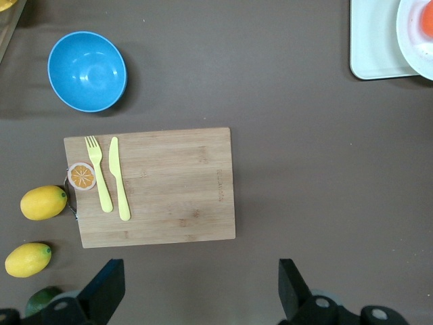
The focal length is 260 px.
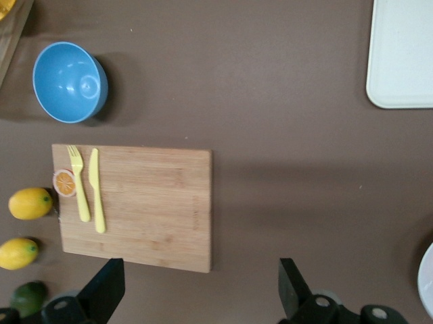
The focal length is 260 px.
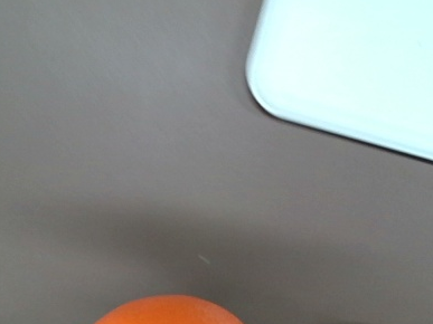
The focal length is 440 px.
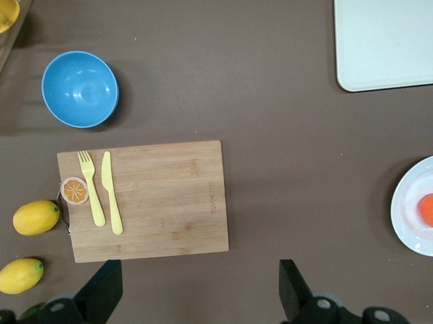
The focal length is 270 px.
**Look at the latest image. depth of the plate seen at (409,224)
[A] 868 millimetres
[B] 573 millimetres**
B

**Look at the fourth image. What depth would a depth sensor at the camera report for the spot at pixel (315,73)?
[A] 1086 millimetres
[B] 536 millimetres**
B

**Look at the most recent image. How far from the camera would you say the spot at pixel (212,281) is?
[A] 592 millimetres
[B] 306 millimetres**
A

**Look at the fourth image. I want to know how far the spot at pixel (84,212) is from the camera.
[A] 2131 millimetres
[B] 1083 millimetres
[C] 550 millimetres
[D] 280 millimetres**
C

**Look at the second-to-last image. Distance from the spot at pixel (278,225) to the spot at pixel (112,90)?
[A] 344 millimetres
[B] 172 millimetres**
B

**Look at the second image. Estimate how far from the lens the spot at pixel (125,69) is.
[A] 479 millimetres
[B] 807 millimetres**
A

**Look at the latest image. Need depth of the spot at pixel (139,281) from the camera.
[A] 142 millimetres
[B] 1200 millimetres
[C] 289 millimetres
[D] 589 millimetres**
D

